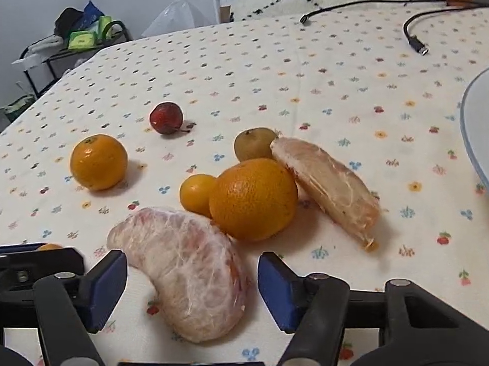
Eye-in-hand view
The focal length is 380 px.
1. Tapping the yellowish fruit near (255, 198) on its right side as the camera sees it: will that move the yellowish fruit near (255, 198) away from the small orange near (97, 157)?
no
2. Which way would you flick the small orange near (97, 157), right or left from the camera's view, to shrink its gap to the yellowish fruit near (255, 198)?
right
